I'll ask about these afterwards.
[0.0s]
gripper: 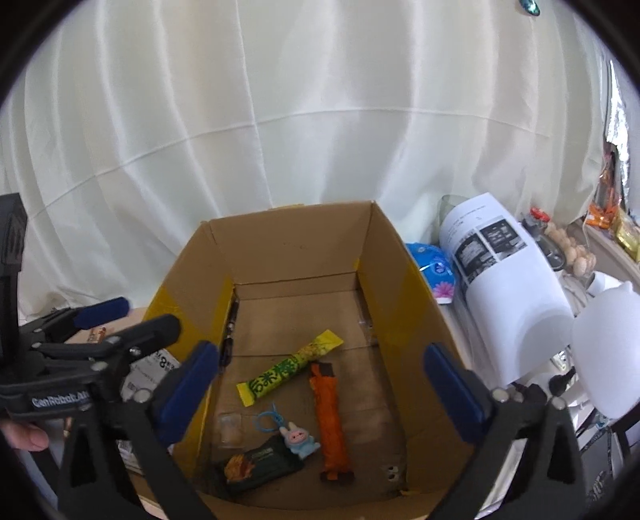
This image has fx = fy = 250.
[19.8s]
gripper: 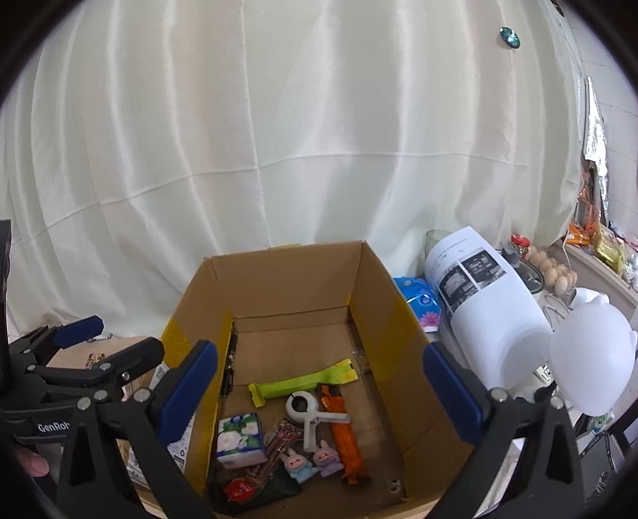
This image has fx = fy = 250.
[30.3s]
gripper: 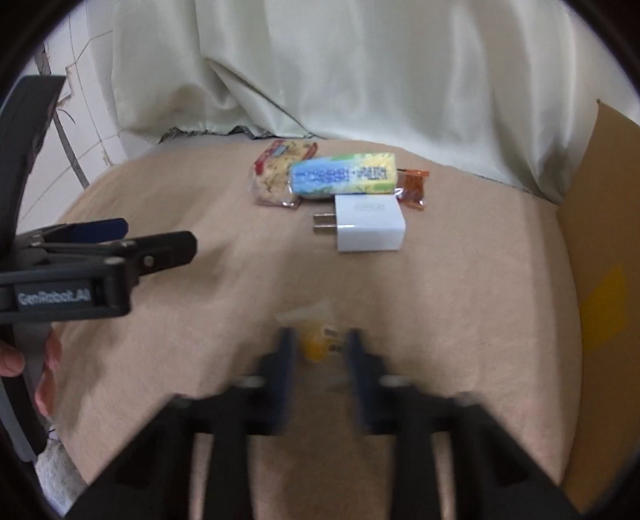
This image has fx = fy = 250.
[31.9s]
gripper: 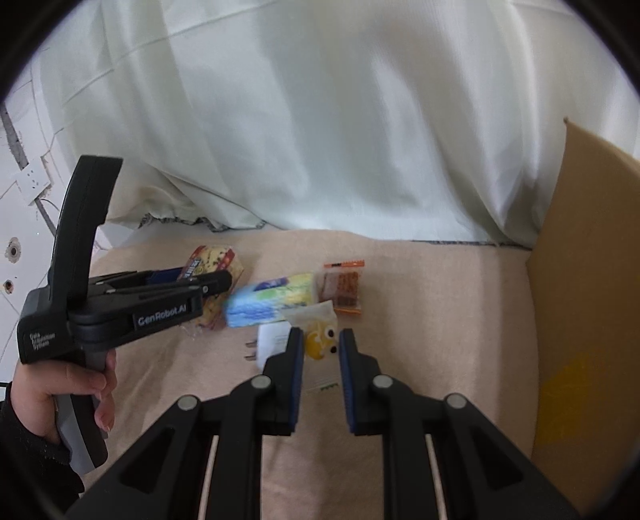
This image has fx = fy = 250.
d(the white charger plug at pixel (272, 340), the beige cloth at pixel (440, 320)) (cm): 14
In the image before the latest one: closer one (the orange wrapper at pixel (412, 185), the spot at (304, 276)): spot at (304, 276)
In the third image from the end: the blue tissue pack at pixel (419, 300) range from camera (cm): 40
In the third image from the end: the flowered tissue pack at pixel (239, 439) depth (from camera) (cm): 22
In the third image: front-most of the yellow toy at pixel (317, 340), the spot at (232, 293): yellow toy at pixel (317, 340)
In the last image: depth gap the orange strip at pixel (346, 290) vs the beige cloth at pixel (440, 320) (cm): 3
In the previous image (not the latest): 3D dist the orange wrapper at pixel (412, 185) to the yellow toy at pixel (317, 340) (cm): 16
